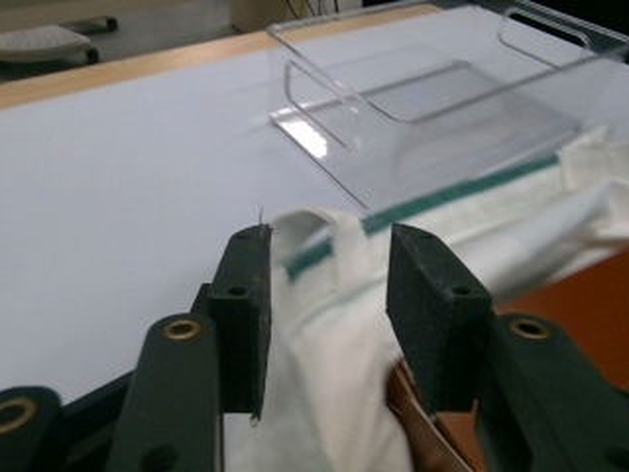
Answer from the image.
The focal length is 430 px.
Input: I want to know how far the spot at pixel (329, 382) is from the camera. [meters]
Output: About 0.159 meters
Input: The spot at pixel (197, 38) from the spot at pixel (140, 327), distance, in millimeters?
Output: About 1923 millimeters
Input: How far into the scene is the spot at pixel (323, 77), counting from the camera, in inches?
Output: About 11.0 inches
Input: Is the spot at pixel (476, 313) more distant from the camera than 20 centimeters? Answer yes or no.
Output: No
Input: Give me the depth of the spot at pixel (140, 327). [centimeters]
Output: About 22.3 centimeters
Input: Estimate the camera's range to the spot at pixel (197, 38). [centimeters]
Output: About 185.4 centimeters
